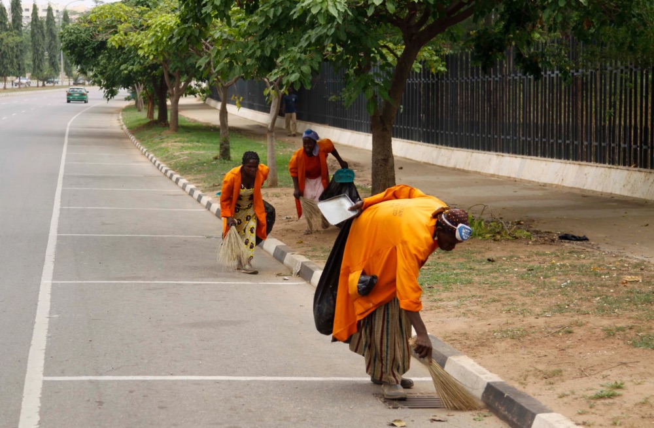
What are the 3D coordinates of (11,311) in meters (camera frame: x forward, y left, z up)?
(7.91, 2.83, -0.87)

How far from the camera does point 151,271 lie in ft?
33.1

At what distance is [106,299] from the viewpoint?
8547 mm

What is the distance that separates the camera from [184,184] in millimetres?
19344

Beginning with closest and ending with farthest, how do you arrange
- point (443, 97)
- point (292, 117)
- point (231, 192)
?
1. point (231, 192)
2. point (443, 97)
3. point (292, 117)

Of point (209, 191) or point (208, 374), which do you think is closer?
point (208, 374)

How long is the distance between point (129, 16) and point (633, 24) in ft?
52.7

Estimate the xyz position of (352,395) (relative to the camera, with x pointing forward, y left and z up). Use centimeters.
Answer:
(579, -17, -119)

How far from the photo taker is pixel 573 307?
7445 mm

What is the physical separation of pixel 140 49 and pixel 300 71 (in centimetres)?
1043

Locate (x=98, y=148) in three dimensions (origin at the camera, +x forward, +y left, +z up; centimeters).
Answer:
(3041, 788, 227)

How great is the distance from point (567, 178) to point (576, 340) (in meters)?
10.7

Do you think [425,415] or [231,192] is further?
[231,192]

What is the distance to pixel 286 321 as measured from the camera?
7.91m

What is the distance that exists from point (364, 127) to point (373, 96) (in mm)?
17462

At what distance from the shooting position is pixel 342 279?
565 cm

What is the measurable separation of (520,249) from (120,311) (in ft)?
15.9

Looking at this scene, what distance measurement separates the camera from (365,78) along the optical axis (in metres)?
10.5

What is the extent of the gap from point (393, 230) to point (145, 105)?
179 ft

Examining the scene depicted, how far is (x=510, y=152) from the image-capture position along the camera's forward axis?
62.4 ft

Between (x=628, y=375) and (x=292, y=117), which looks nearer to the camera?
(x=628, y=375)

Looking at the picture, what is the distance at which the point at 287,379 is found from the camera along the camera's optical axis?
20.0 ft

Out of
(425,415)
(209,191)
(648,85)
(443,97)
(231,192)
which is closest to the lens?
(425,415)
